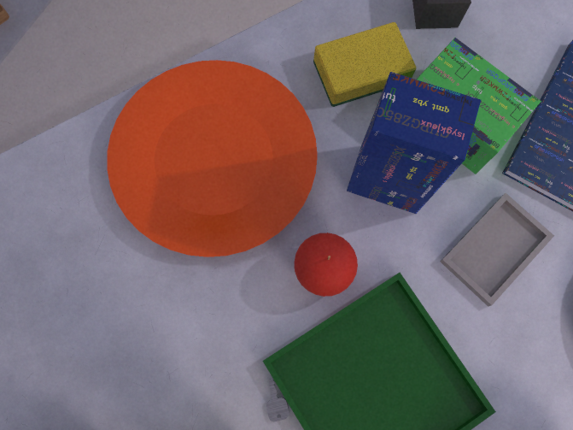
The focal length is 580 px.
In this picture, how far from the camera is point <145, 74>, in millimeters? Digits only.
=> 1399
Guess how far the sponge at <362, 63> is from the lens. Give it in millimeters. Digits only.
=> 691
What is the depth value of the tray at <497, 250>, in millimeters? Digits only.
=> 668
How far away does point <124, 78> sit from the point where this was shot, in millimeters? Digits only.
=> 1395
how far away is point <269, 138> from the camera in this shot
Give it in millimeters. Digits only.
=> 696
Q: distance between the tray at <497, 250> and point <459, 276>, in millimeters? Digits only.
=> 58
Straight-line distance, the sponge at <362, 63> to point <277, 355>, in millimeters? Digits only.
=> 354
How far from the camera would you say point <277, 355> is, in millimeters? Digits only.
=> 619
